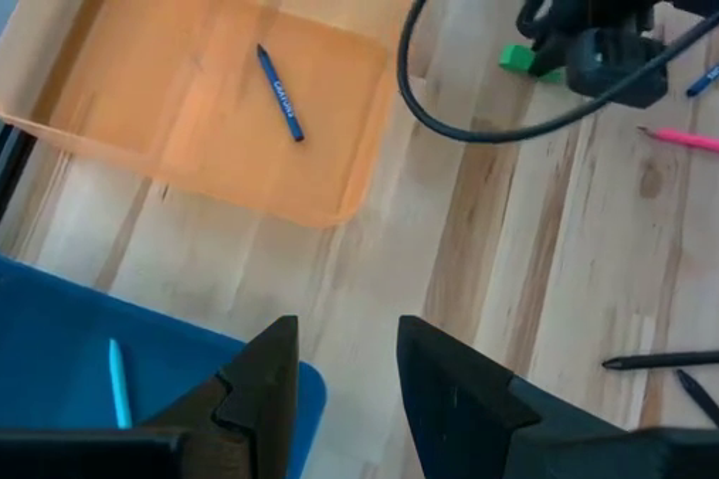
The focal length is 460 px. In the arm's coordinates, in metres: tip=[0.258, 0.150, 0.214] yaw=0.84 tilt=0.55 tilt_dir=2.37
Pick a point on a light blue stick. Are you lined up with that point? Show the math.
Light blue stick: pixel (116, 362)
Where the gripper would land: (320, 349)
Offset right in the picture ≈ -0.143 m
Offset up in the picture ≈ -0.008 m
Picture right, in the arm's axes = (cos(yaw), sin(yaw)) = (cos(0.84), sin(0.84)) = (0.667, 0.745)
Picture up, in the arm's axes = (-sin(yaw), cos(yaw)) = (-0.745, 0.667)
Move = offset right × picture right + offset up × picture up = -0.143 × (0.667, 0.745) + (-0.008) × (-0.745, 0.667) = (-0.089, -0.112) m
New position = tip + move = (0.258, 0.150) + (-0.089, -0.112) = (0.169, 0.038) m
Distance to move = √((-0.089)² + (-0.112)²) = 0.143 m
Lined up (within 0.02 m)? 0.143 ≥ 0.02, so no
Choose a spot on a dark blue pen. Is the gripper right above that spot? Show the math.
Dark blue pen: pixel (287, 106)
Where the gripper would land: (320, 349)
Offset right in the picture ≈ -0.027 m
Offset up in the picture ≈ 0.187 m
Picture right, in the arm's axes = (cos(yaw), sin(yaw)) = (cos(0.84), sin(0.84)) = (0.667, 0.745)
Picture up, in the arm's axes = (-sin(yaw), cos(yaw)) = (-0.745, 0.667)
Move = offset right × picture right + offset up × picture up = -0.027 × (0.667, 0.745) + 0.187 × (-0.745, 0.667) = (-0.157, 0.105) m
New position = tip + move = (0.258, 0.150) + (-0.157, 0.105) = (0.101, 0.255) m
Distance to move = √((-0.157)² + 0.105²) = 0.189 m
Lined up (within 0.02 m)? 0.189 ≥ 0.02, so no
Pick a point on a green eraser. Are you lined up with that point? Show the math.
Green eraser: pixel (516, 57)
Where the gripper would land: (320, 349)
Offset right in the picture ≈ 0.163 m
Offset up in the picture ≈ 0.238 m
Picture right, in the arm's axes = (cos(yaw), sin(yaw)) = (cos(0.84), sin(0.84)) = (0.667, 0.745)
Picture up, in the arm's axes = (-sin(yaw), cos(yaw)) = (-0.745, 0.667)
Move = offset right × picture right + offset up × picture up = 0.163 × (0.667, 0.745) + 0.238 × (-0.745, 0.667) = (-0.069, 0.280) m
New position = tip + move = (0.258, 0.150) + (-0.069, 0.280) = (0.189, 0.430) m
Distance to move = √((-0.069)² + 0.280²) = 0.288 m
Lined up (within 0.02 m)? 0.288 ≥ 0.02, so no
